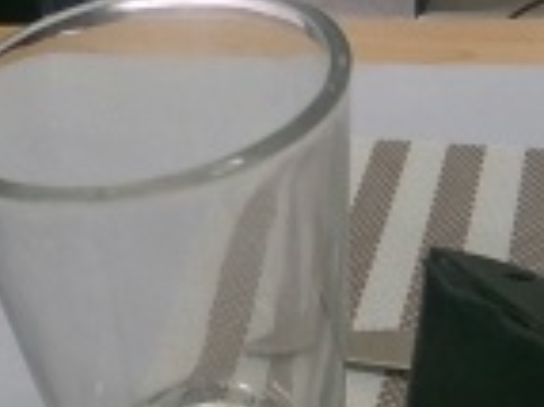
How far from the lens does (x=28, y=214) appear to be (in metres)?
0.10

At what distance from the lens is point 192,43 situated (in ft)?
0.49

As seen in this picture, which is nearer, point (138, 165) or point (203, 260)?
point (203, 260)

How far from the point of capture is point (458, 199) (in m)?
0.27

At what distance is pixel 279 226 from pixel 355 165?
178 millimetres

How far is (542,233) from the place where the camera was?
0.831 feet

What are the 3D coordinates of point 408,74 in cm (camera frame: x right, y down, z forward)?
(4.8, -4.8, 33.3)

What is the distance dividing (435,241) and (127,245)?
0.16 metres

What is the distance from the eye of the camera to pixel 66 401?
5.19 inches

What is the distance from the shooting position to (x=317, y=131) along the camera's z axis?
110 mm

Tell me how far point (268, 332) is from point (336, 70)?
0.126ft

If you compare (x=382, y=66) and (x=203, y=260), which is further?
(x=382, y=66)

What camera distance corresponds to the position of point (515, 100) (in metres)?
0.31

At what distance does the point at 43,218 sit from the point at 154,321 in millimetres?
23

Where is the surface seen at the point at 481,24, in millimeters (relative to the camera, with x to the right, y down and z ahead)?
(87, -77, 398)

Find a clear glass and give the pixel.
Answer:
(161,313)

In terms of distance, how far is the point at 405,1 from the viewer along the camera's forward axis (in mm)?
1790

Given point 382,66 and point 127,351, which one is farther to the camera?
point 382,66
